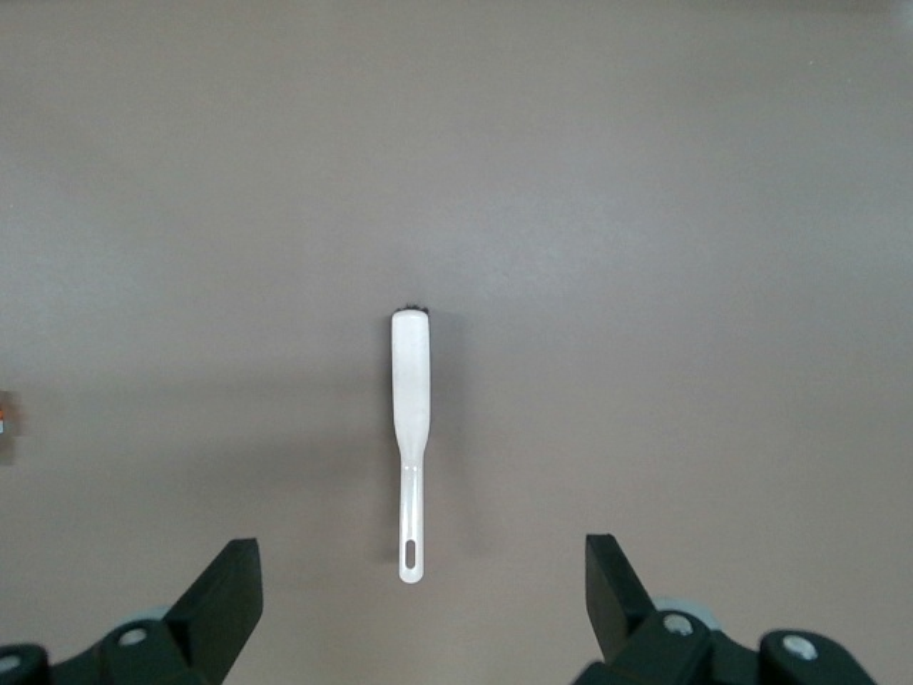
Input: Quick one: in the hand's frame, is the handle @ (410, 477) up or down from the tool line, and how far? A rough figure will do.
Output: The gripper should go 13 centimeters down.
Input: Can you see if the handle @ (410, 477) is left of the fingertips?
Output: Yes.
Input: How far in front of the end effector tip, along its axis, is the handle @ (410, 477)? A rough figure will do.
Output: Roughly 40 centimeters ahead of the tips.
